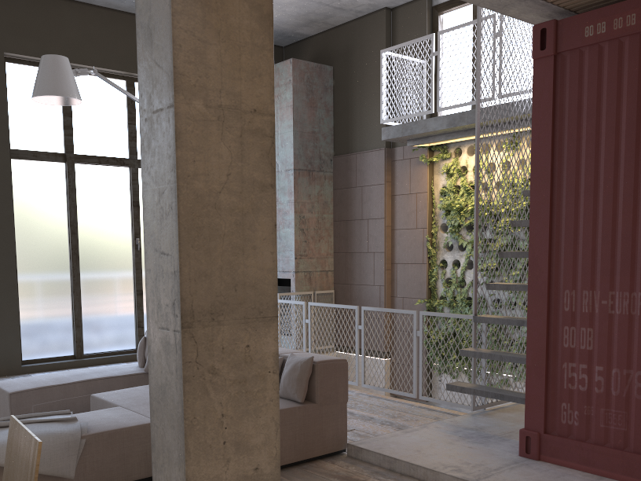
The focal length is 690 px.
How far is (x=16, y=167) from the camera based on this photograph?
954 cm

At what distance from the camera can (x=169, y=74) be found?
3.01 m

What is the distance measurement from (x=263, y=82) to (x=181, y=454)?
68.2 inches

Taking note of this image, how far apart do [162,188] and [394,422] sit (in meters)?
4.16

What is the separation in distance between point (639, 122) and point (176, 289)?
318cm

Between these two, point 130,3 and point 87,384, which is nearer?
point 87,384

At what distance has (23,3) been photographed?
9.52 m

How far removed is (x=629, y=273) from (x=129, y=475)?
11.9 feet

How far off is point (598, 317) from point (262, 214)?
2.63 m

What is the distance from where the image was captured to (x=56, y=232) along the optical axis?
32.3 feet

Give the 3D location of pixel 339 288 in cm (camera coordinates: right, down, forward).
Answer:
(31, 77, 1112)

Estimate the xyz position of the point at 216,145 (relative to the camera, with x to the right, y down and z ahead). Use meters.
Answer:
(-0.46, -0.42, 3.10)

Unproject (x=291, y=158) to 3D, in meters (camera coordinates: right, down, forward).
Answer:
(-0.45, -1.24, 10.79)

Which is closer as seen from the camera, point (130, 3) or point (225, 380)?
point (225, 380)

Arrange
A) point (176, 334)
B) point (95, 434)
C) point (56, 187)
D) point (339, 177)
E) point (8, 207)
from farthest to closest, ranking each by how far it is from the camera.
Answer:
1. point (339, 177)
2. point (56, 187)
3. point (8, 207)
4. point (95, 434)
5. point (176, 334)

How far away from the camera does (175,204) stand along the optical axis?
9.79 feet

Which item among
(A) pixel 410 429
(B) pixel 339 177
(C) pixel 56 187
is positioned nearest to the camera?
(A) pixel 410 429

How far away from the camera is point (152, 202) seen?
315cm

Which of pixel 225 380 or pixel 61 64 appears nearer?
pixel 225 380

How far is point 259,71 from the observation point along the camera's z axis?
10.7ft

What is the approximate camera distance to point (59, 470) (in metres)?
4.28

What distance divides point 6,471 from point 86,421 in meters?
3.05

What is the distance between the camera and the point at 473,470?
4696 millimetres
